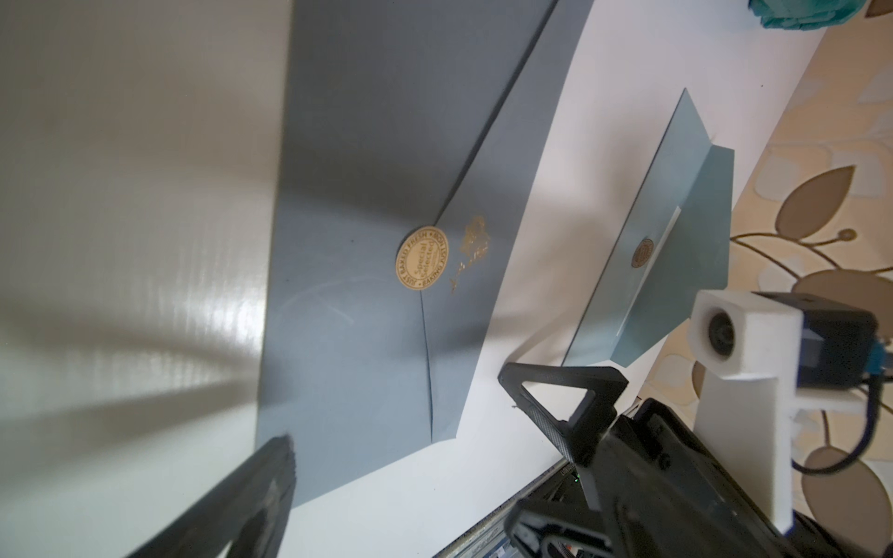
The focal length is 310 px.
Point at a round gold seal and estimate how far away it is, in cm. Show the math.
Location: (423, 254)
Edges: (405, 286), (439, 229)
Apparent size = sqrt((439 - 405)^2 + (286 - 229)^2) = 66 px
Physical size: about 2.6 cm
Depth = focal length * physical size / apparent size = 310 * 2.6 / 66 = 12.2 cm
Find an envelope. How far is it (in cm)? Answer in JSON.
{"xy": [423, 91], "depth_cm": 10.3}
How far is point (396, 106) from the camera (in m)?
0.099
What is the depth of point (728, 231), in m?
0.282
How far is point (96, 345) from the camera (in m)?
0.077
